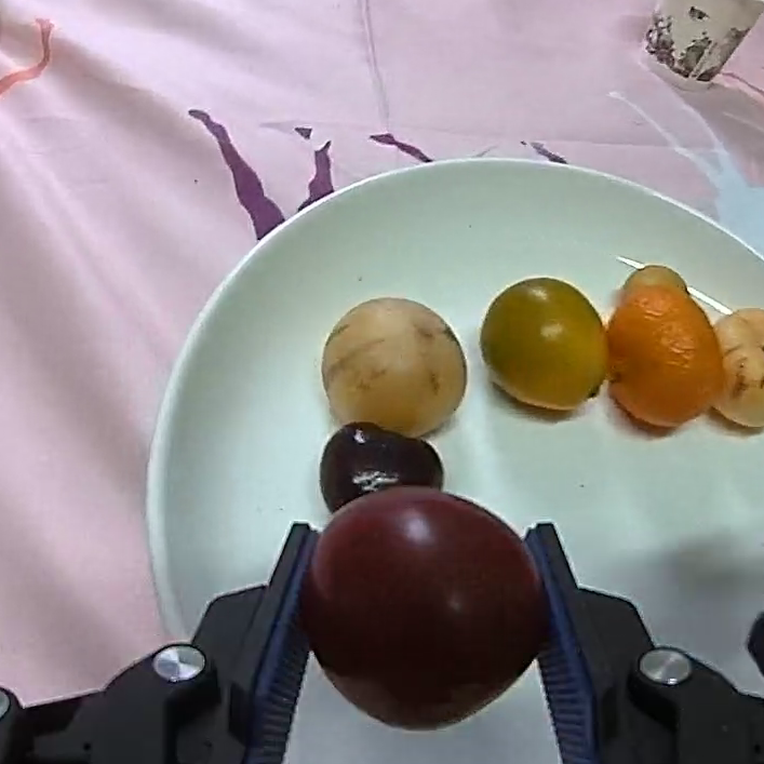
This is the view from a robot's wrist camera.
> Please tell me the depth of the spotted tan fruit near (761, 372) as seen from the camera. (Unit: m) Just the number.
0.21
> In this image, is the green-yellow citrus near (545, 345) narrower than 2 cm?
no
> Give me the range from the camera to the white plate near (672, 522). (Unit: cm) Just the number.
20
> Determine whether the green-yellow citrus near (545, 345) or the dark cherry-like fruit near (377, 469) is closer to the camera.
dark cherry-like fruit
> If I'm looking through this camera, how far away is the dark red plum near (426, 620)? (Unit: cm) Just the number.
9
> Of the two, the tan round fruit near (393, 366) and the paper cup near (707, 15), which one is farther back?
paper cup
